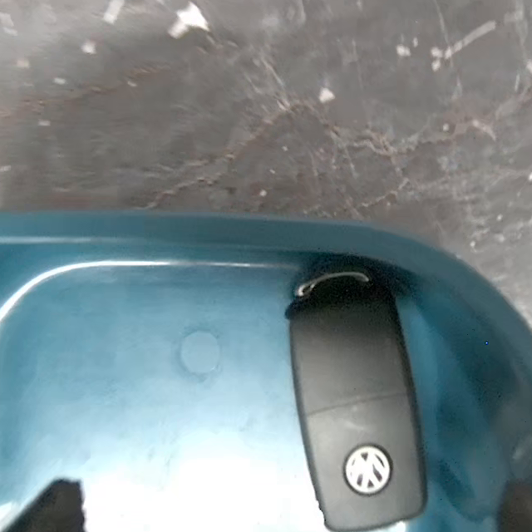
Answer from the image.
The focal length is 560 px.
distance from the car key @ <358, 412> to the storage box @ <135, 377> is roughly 7 cm
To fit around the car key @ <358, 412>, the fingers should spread 3 cm.
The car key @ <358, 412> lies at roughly 15 cm from the camera.
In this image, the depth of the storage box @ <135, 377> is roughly 17 cm.
